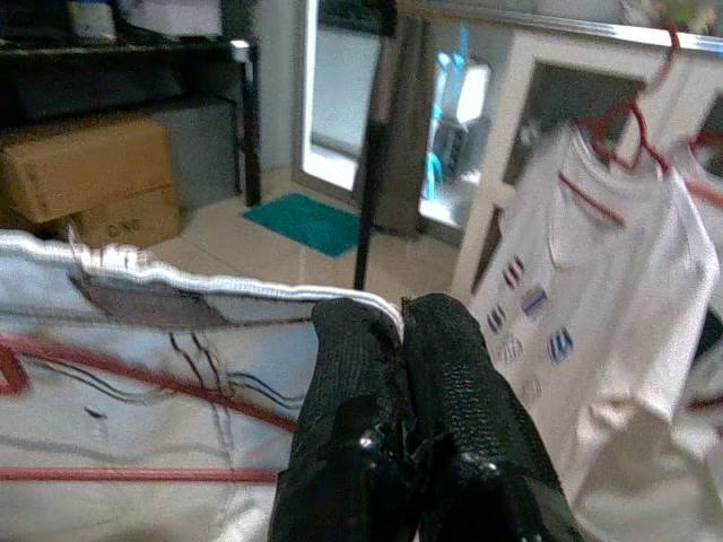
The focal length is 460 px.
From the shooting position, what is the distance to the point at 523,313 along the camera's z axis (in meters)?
0.692

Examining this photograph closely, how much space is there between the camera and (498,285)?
0.762 m

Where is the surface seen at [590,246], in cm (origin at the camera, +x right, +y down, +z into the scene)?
(27.9, -2.3, 55.0)

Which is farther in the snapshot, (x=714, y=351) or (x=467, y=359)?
(x=714, y=351)

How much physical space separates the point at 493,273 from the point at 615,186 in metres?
0.295

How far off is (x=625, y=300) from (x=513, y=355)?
10.09 inches

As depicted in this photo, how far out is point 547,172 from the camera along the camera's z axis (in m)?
0.637

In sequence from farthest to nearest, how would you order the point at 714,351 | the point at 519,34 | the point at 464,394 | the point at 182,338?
1. the point at 519,34
2. the point at 714,351
3. the point at 182,338
4. the point at 464,394

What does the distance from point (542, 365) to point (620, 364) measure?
0.171 m

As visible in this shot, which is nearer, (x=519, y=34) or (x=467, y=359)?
(x=467, y=359)

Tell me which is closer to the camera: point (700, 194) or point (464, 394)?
point (464, 394)

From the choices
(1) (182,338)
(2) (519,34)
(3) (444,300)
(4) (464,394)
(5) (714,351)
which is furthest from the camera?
(2) (519,34)

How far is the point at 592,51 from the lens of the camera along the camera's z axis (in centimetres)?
95.5

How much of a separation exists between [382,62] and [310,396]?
0.652 metres

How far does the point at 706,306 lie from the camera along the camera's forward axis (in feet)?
1.436

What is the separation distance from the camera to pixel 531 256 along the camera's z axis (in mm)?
668

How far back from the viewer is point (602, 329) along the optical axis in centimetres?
52.3

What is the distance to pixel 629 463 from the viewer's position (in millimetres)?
556

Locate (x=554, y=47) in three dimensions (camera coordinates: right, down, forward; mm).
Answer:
(426, -482, 995)

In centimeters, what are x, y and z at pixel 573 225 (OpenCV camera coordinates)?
(27.2, -5.2, 58.0)

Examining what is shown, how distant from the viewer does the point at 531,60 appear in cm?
103.6

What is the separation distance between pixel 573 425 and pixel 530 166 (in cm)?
36.9

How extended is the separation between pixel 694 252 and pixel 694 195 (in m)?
0.124
